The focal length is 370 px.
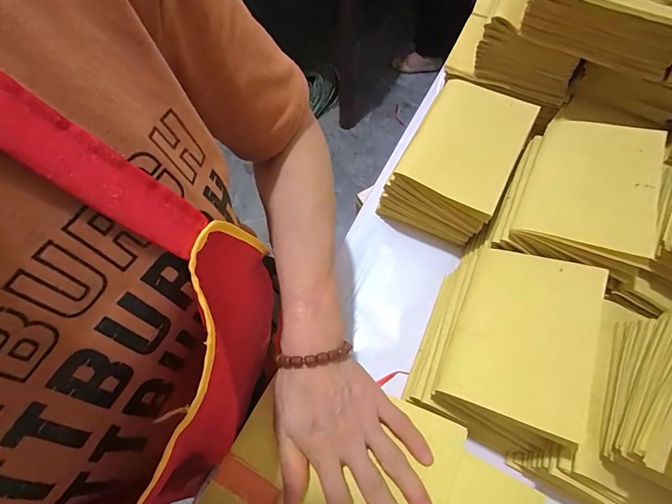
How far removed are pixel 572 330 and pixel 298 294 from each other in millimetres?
242

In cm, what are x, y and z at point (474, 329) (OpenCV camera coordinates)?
(12.9, 7.2, 34.5)

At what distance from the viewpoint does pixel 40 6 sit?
134mm

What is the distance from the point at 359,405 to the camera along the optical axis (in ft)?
0.942

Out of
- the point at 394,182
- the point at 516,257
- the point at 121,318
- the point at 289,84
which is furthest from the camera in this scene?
the point at 394,182

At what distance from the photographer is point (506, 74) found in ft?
1.610

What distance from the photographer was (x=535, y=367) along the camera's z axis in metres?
0.316

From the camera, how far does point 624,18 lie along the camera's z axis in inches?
14.61

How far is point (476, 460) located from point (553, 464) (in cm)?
7.9

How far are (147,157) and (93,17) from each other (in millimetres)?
56

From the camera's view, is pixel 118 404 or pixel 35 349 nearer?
pixel 35 349

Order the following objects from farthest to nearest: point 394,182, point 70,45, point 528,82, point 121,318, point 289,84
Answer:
point 528,82 → point 394,182 → point 289,84 → point 121,318 → point 70,45

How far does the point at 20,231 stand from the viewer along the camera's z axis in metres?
0.135

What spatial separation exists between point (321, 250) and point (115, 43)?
189 mm

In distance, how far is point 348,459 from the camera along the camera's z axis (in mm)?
275

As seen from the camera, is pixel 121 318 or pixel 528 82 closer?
pixel 121 318

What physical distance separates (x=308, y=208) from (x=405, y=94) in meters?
1.853

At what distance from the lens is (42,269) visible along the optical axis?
0.143 meters

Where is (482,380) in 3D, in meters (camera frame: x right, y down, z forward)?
(0.125, 0.110, 0.316)

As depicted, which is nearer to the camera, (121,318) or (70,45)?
(70,45)

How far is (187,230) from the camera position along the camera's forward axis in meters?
0.182

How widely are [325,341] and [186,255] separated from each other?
14.5cm

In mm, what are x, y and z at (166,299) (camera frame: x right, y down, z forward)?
(-84, 24, 185)
